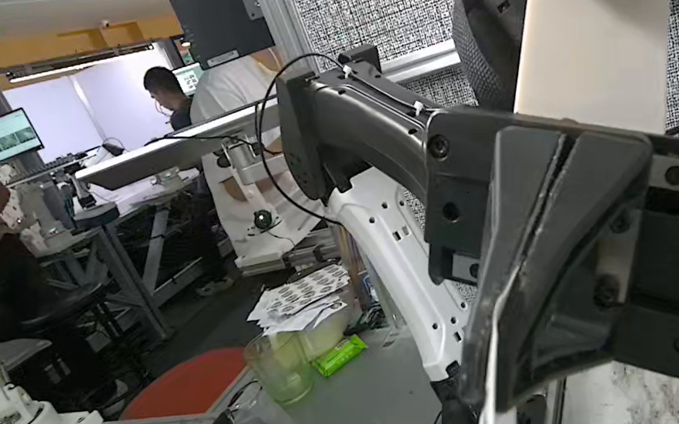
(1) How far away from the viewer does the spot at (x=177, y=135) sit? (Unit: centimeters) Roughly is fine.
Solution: Approx. 98 centimeters
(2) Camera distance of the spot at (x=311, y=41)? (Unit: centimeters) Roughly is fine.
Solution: Approx. 83 centimeters
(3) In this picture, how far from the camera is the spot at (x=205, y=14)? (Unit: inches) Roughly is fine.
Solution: Approx. 38 inches
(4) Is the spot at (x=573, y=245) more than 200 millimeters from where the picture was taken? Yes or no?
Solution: No
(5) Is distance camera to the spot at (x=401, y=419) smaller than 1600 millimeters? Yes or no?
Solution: Yes
